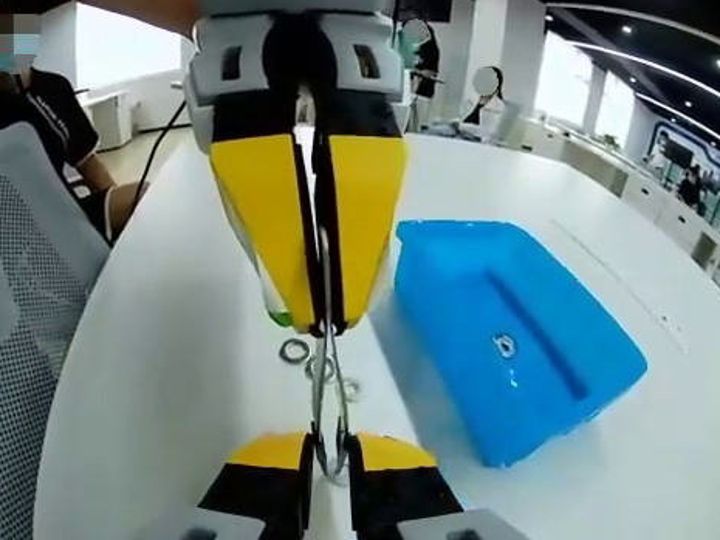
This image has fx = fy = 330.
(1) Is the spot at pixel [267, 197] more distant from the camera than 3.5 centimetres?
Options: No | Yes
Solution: Yes
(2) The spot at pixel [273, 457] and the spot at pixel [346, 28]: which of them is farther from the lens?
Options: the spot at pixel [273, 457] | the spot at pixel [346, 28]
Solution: the spot at pixel [346, 28]
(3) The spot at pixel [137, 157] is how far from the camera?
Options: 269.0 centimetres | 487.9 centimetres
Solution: 269.0 centimetres
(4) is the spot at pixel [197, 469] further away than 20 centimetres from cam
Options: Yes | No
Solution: No
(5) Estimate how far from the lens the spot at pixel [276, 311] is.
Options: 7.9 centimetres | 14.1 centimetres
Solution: 7.9 centimetres
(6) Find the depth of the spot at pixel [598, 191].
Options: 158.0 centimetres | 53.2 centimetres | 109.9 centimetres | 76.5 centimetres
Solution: 76.5 centimetres
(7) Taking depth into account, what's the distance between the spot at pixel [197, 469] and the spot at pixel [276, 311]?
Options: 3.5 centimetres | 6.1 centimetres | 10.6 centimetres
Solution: 10.6 centimetres
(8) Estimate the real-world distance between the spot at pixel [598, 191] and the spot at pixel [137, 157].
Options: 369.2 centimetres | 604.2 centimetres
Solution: 369.2 centimetres
